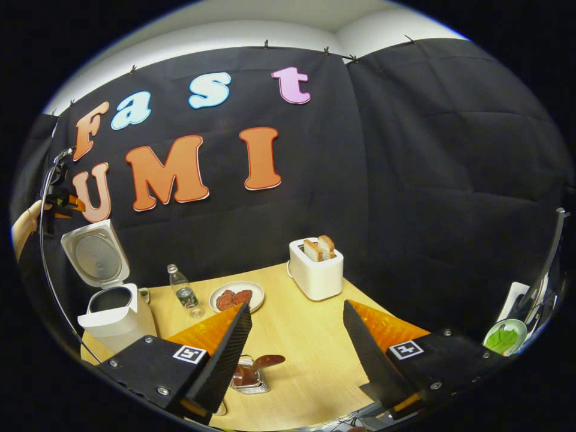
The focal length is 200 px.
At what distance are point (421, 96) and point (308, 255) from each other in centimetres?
93.8

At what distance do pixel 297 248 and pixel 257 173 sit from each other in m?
0.404

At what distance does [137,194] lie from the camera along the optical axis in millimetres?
637

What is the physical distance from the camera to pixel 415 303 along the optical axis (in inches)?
28.49

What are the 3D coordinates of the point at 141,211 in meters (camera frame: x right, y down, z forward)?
(-0.639, -0.027, 0.661)

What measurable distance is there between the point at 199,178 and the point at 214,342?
0.762 metres

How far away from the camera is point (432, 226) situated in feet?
2.163

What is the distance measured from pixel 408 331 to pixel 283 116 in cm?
91.9

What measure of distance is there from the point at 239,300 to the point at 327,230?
0.588 m

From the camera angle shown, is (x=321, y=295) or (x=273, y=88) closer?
(x=321, y=295)

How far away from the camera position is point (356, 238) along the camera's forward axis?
3.405 ft

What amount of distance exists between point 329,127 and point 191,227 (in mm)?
838

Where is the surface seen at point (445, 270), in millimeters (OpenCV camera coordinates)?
(687, 265, 596)

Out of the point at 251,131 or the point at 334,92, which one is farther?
the point at 334,92

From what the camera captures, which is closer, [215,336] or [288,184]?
[215,336]

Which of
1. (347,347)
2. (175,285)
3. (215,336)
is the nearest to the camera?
(215,336)

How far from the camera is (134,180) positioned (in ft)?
2.028

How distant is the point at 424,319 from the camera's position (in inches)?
25.98

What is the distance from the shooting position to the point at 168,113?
60.2 centimetres

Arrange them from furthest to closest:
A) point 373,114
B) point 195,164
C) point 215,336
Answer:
point 373,114 → point 195,164 → point 215,336

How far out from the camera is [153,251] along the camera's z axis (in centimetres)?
71.1

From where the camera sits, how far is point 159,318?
0.476m

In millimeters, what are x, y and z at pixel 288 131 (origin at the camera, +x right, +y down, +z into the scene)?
(2, -435, 797)
